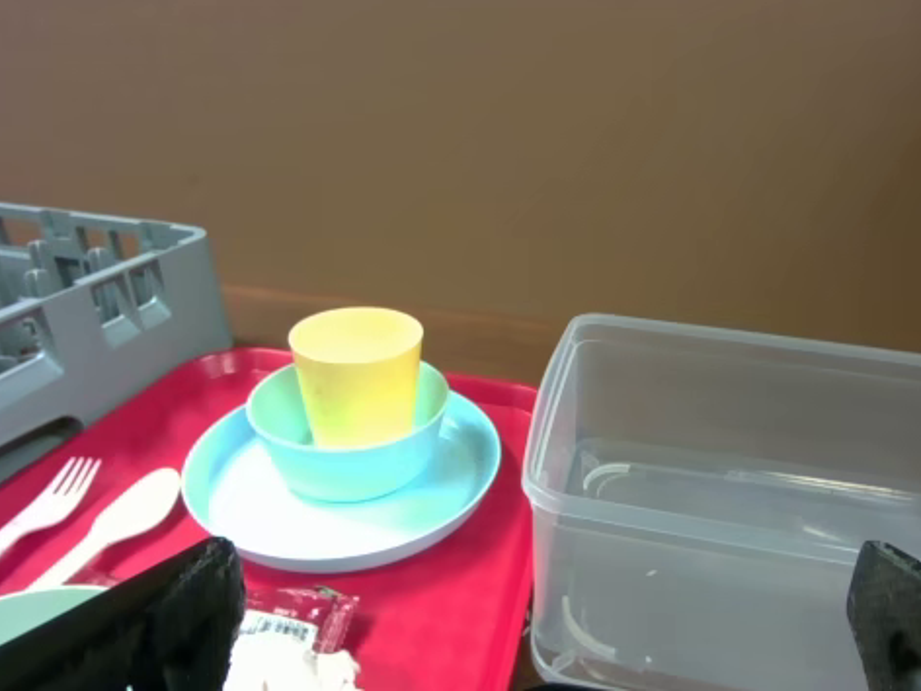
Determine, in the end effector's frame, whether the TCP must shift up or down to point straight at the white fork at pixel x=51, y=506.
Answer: Down.
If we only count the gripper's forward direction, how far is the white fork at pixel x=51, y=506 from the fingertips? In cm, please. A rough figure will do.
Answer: 20 cm.
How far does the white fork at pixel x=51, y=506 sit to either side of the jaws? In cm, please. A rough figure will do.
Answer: Left 27 cm.
